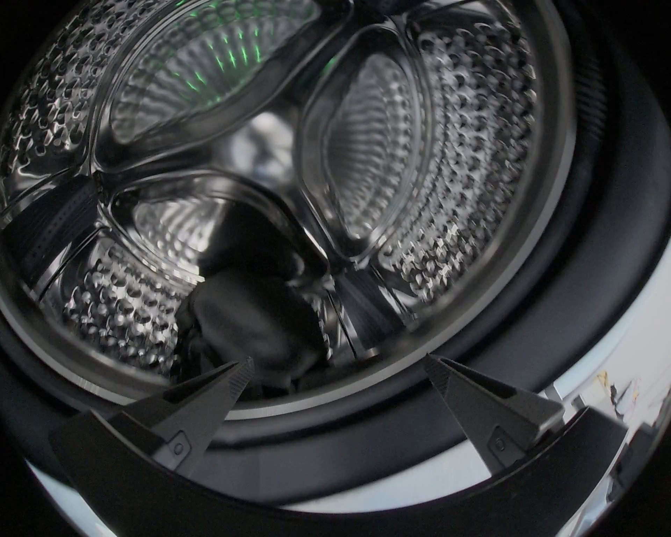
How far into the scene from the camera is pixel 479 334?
10.5 centimetres

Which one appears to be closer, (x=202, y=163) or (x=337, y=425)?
(x=337, y=425)

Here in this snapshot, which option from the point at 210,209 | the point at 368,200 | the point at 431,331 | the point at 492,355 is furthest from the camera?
the point at 368,200

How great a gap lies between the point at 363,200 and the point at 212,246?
0.806ft

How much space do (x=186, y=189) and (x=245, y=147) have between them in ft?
0.308

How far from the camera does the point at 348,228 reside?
0.996 ft

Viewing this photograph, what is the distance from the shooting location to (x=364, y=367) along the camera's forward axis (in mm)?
150

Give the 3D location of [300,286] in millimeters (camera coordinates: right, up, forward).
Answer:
(-67, -34, 335)

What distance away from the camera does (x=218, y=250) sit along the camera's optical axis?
243mm

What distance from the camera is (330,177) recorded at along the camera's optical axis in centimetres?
23.2

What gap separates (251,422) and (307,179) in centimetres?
25.8

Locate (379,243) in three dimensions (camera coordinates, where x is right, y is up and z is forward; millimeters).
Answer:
(83, 47, 339)

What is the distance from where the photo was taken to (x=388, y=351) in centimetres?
15.3

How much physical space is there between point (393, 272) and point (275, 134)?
0.267m

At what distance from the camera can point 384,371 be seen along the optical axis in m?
0.137

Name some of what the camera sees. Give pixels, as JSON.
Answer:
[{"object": "dark cloth", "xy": [255, 329]}, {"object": "drum", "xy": [447, 140]}]

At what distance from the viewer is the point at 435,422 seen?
9.7cm

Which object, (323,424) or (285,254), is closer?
(323,424)
